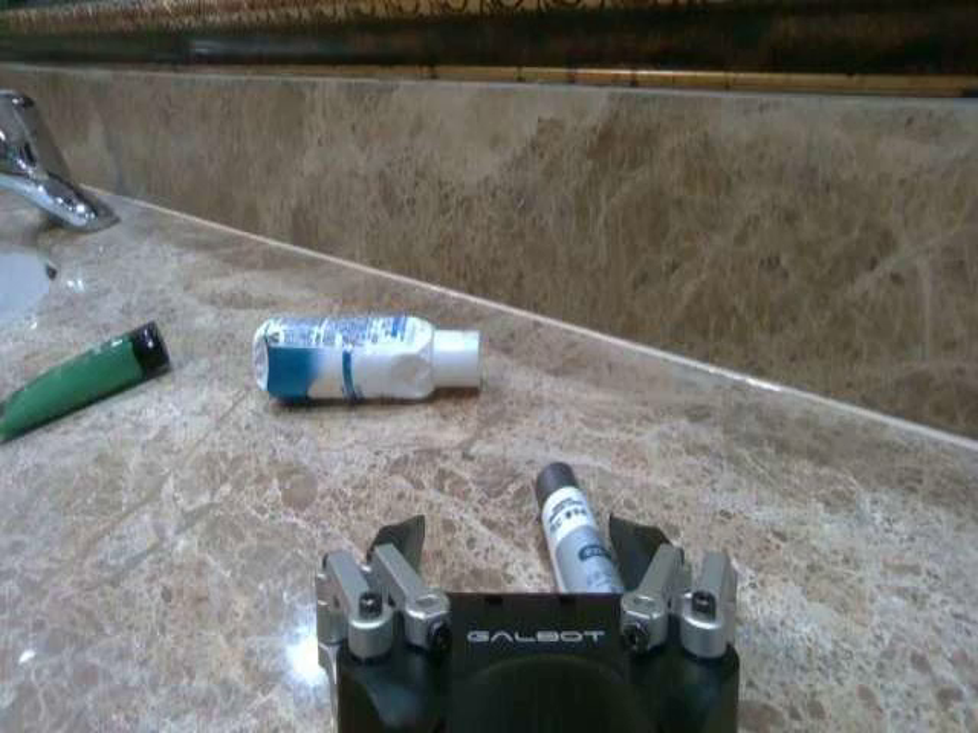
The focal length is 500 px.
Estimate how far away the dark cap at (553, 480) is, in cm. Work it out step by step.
Physical size ≈ 1.9 cm
Edge pixels: (535, 493), (572, 469)
Apparent size = √((572 - 535)² + (493 - 469)²) = 44 px
Depth = focal length · physical size / apparent size = 500 · 1.9 / 44 = 21.6 cm
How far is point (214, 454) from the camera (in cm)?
29.3
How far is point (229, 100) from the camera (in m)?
0.48
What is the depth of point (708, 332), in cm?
30.7
